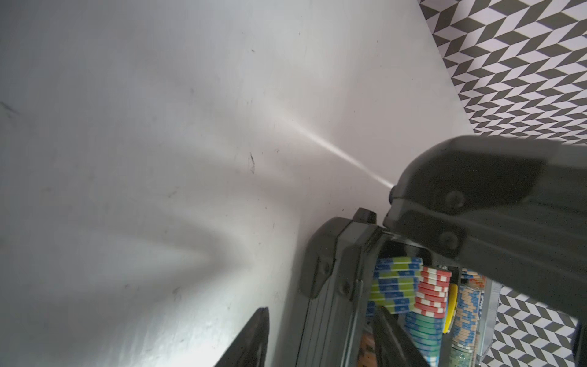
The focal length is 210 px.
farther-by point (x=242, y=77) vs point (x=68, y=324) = 33 mm
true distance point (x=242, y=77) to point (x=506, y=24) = 338 mm
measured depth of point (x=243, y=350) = 65 mm
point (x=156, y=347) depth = 89 mm
